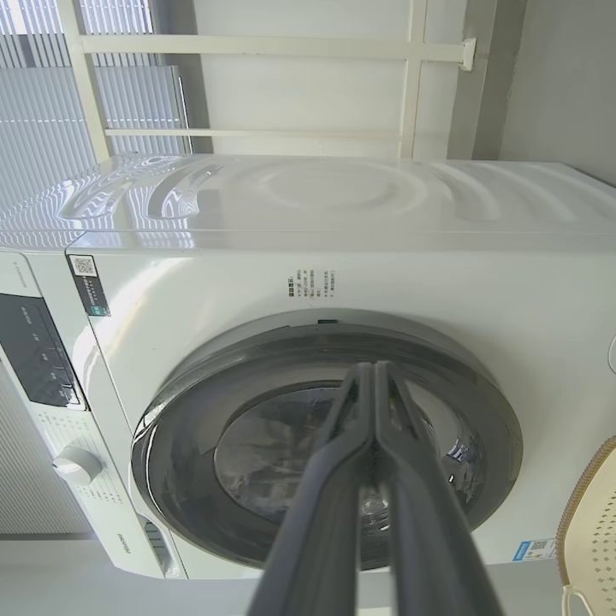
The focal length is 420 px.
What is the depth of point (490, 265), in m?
0.39
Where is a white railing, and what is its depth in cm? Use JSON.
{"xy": [412, 50], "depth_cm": 95.7}
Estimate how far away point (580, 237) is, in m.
0.42
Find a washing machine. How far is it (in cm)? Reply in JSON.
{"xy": [187, 285], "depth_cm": 37.9}
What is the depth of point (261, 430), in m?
0.49
